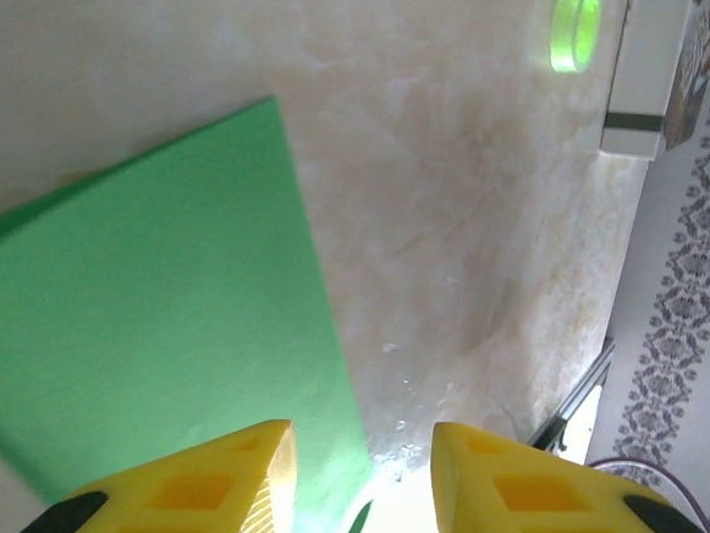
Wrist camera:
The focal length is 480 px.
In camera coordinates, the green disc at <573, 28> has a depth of 25.5 centimetres.
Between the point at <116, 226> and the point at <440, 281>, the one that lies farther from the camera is the point at <440, 281>.
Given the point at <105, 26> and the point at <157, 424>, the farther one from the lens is the point at <157, 424>.
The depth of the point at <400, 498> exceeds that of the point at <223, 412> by 11.8 centimetres.
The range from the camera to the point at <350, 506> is 22.7 centimetres.
